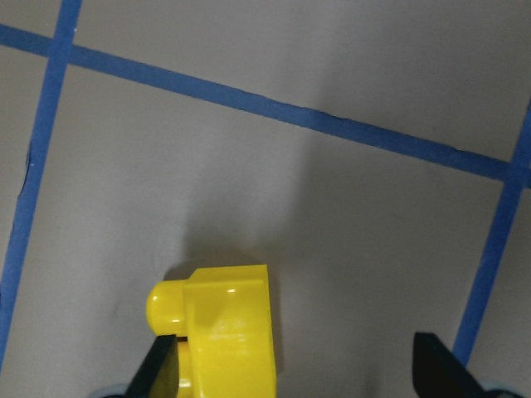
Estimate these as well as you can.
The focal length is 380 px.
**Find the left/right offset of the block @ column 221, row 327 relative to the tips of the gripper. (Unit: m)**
Close to 0.033 meters to the left.

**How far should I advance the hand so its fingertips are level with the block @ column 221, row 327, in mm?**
Roughly 6 millimeters.

